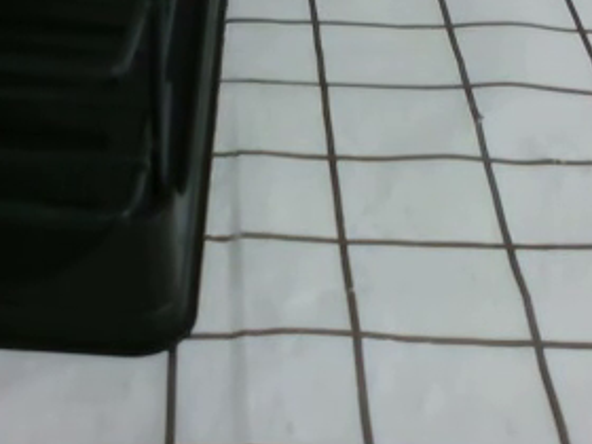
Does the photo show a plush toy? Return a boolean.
false
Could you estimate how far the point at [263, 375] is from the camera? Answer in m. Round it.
I'd estimate 0.35 metres.
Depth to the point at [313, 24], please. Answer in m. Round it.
I'd say 0.49 metres.
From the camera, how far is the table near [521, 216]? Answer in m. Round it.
Roughly 0.41 metres.
